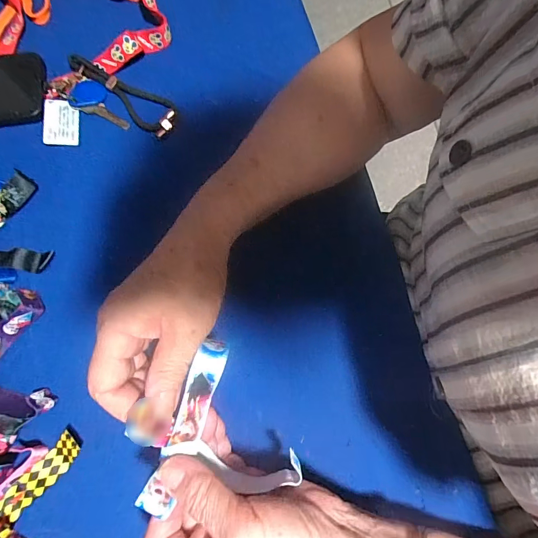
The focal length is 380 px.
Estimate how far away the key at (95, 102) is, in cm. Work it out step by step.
Opposite edges: (67, 100), (130, 126)
Real size ≈ 6.7 cm
Apparent size = √((130 − 67)² + (126 − 100)²) = 68 px
Distance from the camera = focal length × real size / apparent size = 380 × 6.7 / 68 = 37.4 cm
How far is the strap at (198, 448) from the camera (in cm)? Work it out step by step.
Opposite edges: (221, 342), (151, 517)
Real size ≈ 12.3 cm
Apparent size = √((221 − 151)² + (517 − 342)²) = 188 px
Distance from the camera = focal length × real size / apparent size = 380 × 12.3 / 188 = 24.9 cm
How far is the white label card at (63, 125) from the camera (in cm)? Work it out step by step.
Opposite edges: (61, 99), (61, 146)
Real size ≈ 4.6 cm
Apparent size = 146 − 99 = 47 px
Distance from the camera = focal length × real size / apparent size = 380 × 4.6 / 47 = 37.2 cm
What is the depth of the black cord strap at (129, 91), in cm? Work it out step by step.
Opposite edges: (70, 68), (175, 122)
Real size ≈ 11.8 cm
Apparent size = √((175 − 70)² + (122 − 68)²) = 118 px
Distance from the camera = focal length × real size / apparent size = 380 × 11.8 / 118 = 38.0 cm
